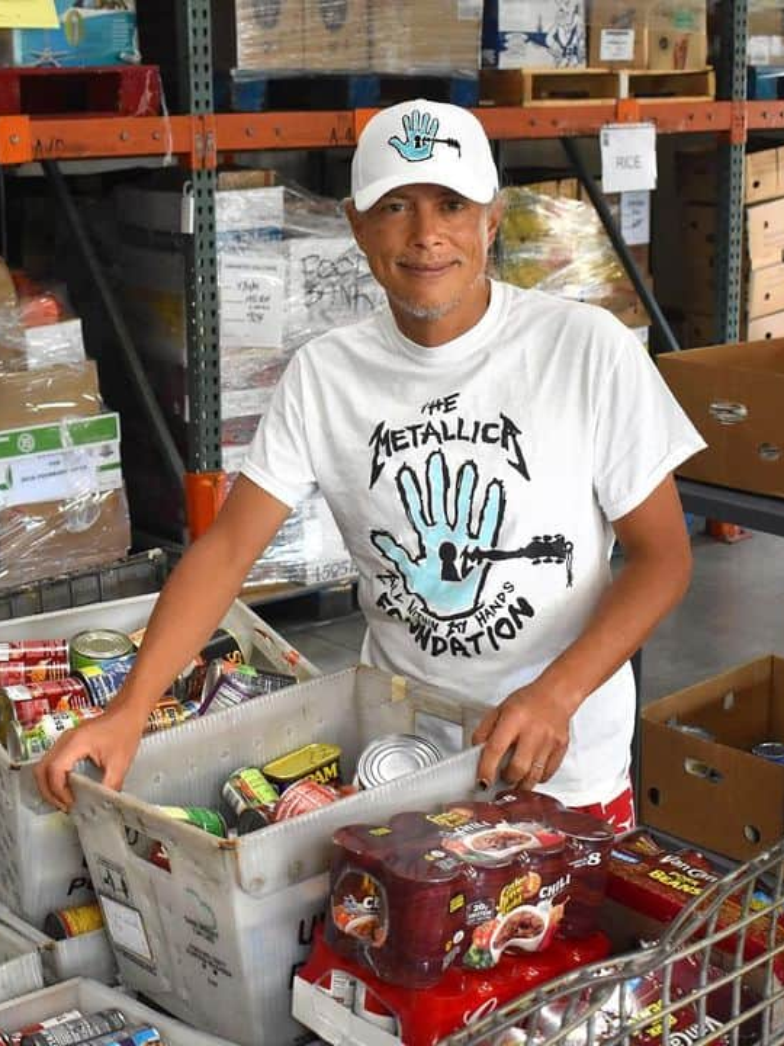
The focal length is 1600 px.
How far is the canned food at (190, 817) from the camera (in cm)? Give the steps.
Opposite edges: (157, 806), (227, 836)
Physical size ≈ 7.8 cm
Size in the image = √((227 − 157)² + (836 − 806)²) = 76 px
Depth = focal length × physical size / size in the image = 1600 × 7.8 / 76 = 164.2 cm
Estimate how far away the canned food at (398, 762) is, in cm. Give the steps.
Opposite edges: (352, 782), (440, 749)
Physical size ≈ 9.8 cm
Size in the image = √((440 − 352)² + (782 − 749)²) = 94 px
Depth = focal length × physical size / size in the image = 1600 × 9.8 / 94 = 166.8 cm
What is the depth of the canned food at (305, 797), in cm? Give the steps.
Opposite edges: (270, 819), (340, 794)
Physical size ≈ 7.4 cm
Size in the image = √((340 − 270)² + (819 − 794)²) = 74 px
Depth = focal length × physical size / size in the image = 1600 × 7.4 / 74 = 160.0 cm
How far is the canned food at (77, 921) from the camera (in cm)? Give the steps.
Opposite edges: (42, 929), (102, 914)
Physical size ≈ 6.6 cm
Size in the image = √((102 − 42)² + (929 − 914)²) = 62 px
Depth = focal length × physical size / size in the image = 1600 × 6.6 / 62 = 170.3 cm
